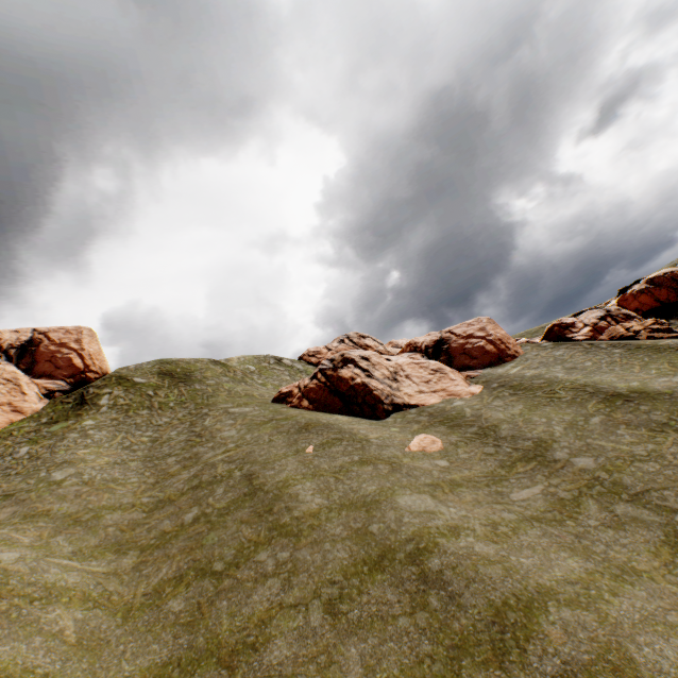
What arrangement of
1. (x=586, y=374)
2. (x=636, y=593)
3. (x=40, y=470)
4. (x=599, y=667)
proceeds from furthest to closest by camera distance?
1. (x=586, y=374)
2. (x=40, y=470)
3. (x=636, y=593)
4. (x=599, y=667)

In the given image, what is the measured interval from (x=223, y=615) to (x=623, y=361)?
2971cm

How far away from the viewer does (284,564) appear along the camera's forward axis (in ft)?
40.3

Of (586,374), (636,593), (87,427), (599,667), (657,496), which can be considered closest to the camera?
(599,667)

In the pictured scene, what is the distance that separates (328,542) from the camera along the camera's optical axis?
12.9 meters

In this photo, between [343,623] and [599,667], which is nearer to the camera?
[599,667]

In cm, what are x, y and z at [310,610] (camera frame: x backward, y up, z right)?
(-1046, -840, -86)

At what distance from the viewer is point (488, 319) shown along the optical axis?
37.5 metres

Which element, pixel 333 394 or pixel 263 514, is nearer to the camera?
pixel 263 514

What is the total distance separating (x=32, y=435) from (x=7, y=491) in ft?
35.9

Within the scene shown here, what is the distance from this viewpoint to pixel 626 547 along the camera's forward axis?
38.0ft

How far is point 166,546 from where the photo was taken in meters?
14.7

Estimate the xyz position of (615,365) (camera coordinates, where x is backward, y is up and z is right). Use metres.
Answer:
(-25.23, -2.00, 20.57)

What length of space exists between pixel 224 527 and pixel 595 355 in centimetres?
2970

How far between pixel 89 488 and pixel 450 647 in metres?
20.5

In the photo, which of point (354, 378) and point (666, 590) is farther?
point (354, 378)

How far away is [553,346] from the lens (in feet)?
106

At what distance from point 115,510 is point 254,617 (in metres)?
11.5

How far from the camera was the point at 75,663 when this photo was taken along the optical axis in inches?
379

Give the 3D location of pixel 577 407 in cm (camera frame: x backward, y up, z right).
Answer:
(-2106, -431, 1480)

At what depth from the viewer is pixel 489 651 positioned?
28.1 feet

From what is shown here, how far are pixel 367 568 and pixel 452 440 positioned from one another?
11.4m

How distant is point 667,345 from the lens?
25593mm
